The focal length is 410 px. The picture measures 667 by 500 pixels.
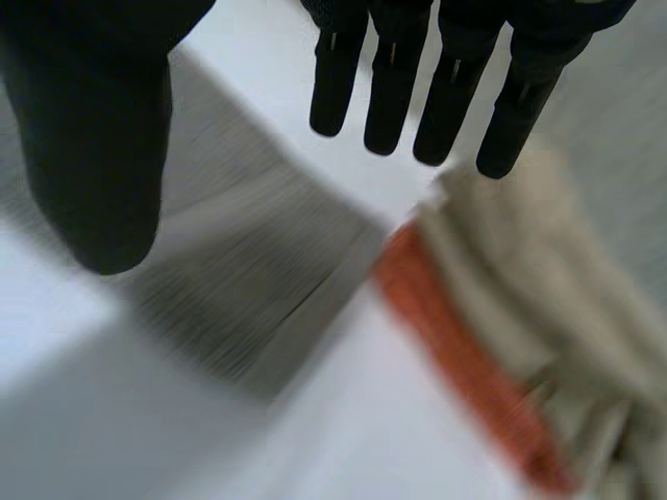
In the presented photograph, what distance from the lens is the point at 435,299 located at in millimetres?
276

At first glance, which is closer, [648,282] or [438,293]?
[438,293]

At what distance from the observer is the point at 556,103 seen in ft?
1.744

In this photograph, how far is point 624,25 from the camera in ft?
1.545

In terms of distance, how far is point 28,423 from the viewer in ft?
0.480

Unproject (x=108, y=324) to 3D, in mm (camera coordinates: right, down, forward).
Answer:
(-98, 35, 181)

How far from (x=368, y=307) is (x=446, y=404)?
0.082 metres

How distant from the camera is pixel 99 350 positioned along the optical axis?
17.3cm

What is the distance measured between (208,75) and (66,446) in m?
0.295

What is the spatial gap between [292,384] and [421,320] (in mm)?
109

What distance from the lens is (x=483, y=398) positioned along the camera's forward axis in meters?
0.270

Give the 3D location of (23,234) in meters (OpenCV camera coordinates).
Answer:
(-0.138, -0.005, 0.183)

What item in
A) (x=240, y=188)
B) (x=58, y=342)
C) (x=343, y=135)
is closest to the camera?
(x=58, y=342)

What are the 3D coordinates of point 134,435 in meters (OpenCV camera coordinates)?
(-0.078, 0.076, 0.163)

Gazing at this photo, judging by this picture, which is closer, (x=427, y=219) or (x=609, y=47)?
(x=427, y=219)

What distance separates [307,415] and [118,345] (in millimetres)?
98

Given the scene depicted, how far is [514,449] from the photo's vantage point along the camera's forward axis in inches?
10.46

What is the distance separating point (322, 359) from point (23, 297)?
0.484ft

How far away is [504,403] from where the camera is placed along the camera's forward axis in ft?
0.871

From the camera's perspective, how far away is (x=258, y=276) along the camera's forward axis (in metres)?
0.247

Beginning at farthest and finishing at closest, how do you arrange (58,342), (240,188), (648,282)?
1. (648,282)
2. (240,188)
3. (58,342)

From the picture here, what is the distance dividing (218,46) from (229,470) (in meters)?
0.364

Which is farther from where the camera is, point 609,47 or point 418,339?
point 609,47
